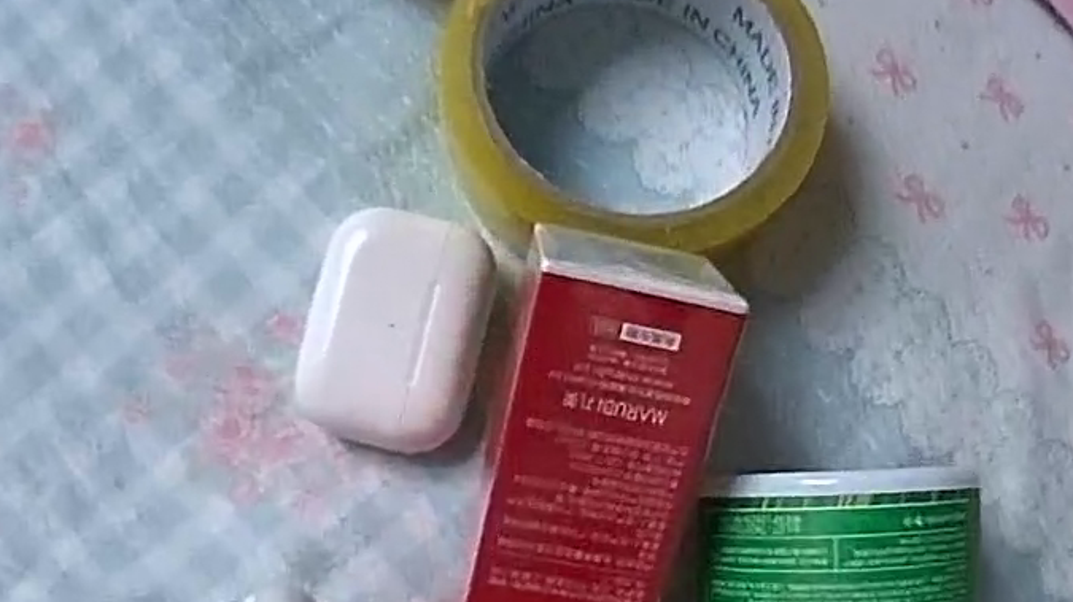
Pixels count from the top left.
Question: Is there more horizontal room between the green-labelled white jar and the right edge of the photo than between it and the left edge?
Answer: no

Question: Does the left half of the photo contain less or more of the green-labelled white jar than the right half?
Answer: less

